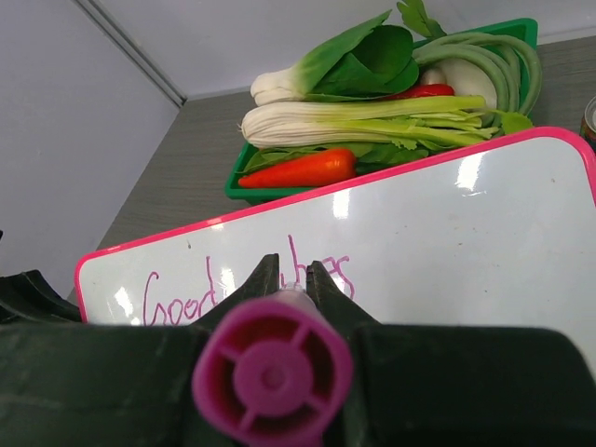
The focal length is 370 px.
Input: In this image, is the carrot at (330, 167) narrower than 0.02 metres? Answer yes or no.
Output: no
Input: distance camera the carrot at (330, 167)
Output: I'd estimate 16 inches.
